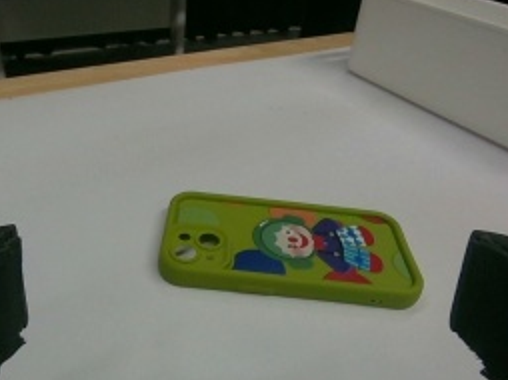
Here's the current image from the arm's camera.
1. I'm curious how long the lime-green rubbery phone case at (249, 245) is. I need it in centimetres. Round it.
15 centimeters
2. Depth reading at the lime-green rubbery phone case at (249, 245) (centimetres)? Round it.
26 centimeters
